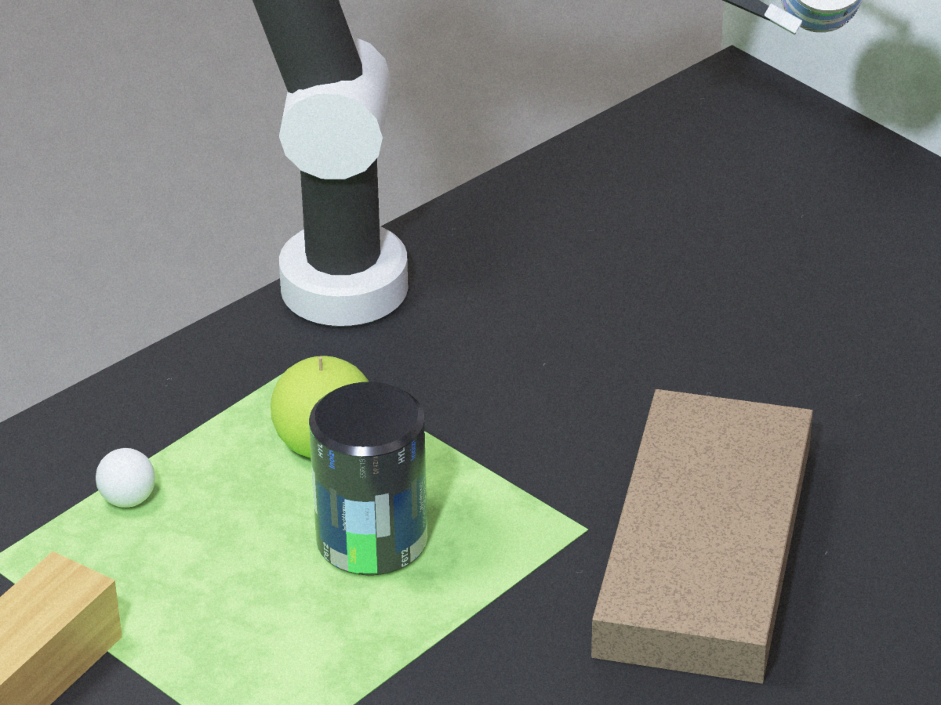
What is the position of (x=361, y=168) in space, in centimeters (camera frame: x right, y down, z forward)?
(-7.7, -12.9, 190.0)

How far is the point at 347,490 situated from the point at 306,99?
30.2 centimetres

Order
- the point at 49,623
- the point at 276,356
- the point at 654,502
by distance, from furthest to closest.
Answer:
the point at 276,356
the point at 654,502
the point at 49,623

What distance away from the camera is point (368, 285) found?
196.5cm

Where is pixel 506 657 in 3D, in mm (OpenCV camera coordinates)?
(23, 193, 1711)

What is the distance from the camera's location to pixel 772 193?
6.927 ft

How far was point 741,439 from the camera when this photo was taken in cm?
182.3

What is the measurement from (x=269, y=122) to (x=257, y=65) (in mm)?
136

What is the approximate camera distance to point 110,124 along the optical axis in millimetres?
3360

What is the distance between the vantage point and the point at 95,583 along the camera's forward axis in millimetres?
1695

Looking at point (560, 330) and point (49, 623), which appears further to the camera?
point (560, 330)

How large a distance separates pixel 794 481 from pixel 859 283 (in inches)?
10.91

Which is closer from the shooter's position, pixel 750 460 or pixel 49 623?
pixel 49 623

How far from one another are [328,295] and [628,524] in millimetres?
328

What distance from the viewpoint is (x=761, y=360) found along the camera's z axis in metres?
1.95

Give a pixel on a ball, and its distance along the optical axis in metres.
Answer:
(125, 477), 1.800 metres

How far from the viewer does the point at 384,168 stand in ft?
10.75

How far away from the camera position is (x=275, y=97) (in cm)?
340.4
